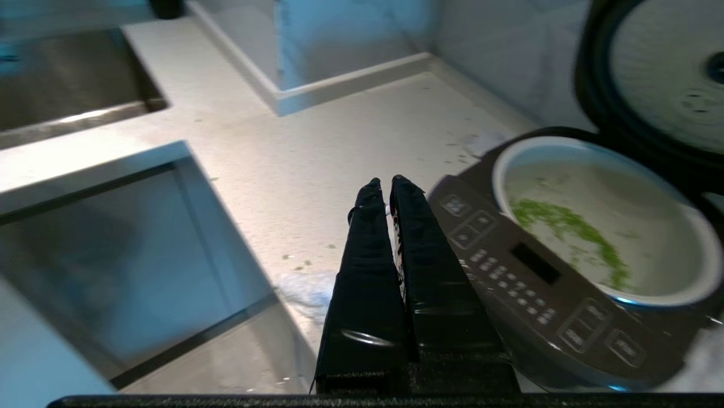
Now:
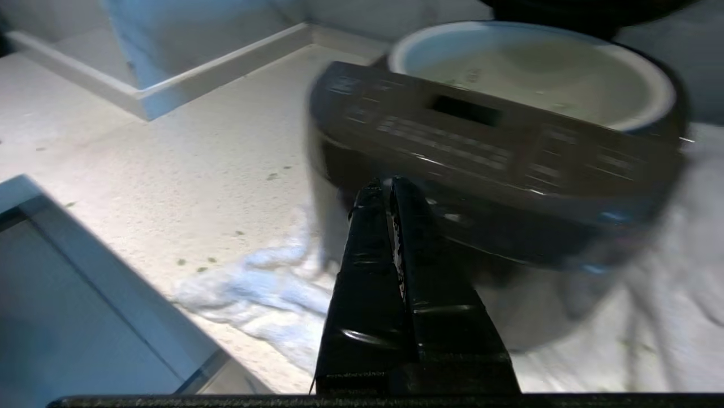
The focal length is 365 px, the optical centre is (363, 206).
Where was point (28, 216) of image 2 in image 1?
[174, 168]
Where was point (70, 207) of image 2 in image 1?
[214, 181]
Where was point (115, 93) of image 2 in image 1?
[260, 85]
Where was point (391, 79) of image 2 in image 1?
[490, 211]
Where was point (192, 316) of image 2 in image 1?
[287, 304]
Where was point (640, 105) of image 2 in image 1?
[690, 279]
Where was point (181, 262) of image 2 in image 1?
[285, 256]
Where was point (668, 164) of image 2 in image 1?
[666, 364]
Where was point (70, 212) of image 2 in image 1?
[213, 185]
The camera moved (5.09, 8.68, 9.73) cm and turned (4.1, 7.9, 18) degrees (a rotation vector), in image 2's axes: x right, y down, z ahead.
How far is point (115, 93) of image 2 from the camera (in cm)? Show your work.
Match in image 1: (260, 85)
Lens distortion: small
Without the rotation = (260, 85) rotated by (-4.1, -7.9, -18) degrees = (176, 154)
Parallax in x = 176 - 115 = 61 px
Pixels from centre = 176 - 363 = -187 px
Depth = (focal length * move right - pixels from centre * move ahead) / parallax = (365 * 5.09 - (-187) * 9.73) / 61 = (1857.85 - (-1819.51)) / 61 = 3677.36 / 61 = 60.3 cm
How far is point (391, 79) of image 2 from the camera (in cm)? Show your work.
Match in image 1: (490, 211)
Lens distortion: small
Without the rotation = (490, 211) rotated by (-4.1, -7.9, -18) degrees = (436, 206)
Parallax in y = 206 - 79 = 127 px
Pixels from centre = 206 - 206 = 0 px
Depth = (focal length * move down - pixels from centre * move ahead) / parallax = (365 * 8.68 - 0 * 9.73) / 127 = (3168.2 - 0) / 127 = 3168.2 / 127 = 24.9 cm
